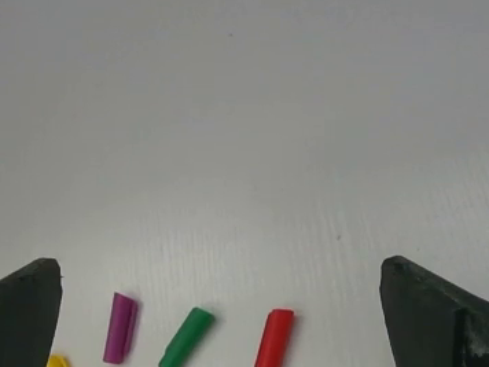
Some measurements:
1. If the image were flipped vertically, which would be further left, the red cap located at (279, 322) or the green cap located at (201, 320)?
the green cap
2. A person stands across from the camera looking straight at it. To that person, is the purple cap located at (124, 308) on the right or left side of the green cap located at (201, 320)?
right
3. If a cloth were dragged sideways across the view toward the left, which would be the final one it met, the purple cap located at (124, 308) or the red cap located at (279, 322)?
the purple cap
